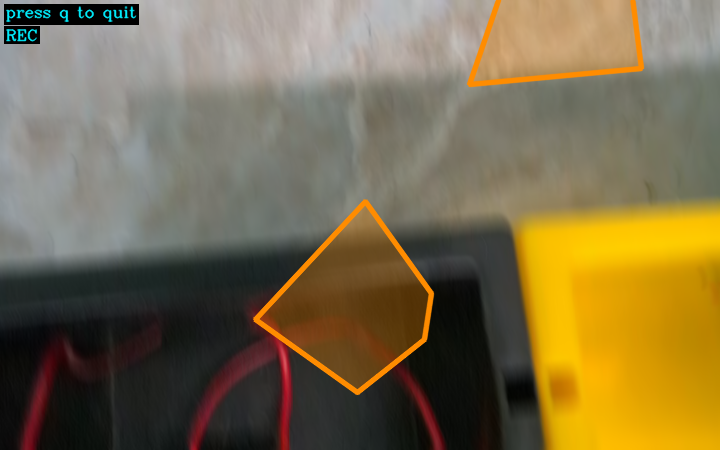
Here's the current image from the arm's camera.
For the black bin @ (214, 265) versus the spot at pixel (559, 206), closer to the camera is the black bin @ (214, 265).
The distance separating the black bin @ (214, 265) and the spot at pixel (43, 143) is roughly 116 mm.
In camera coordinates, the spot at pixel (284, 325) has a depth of 192 mm.
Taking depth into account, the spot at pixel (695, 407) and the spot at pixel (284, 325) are 149 mm apart.
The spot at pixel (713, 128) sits 232 mm from the camera.
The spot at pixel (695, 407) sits 207 mm from the camera.
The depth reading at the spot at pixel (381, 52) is 219 mm.
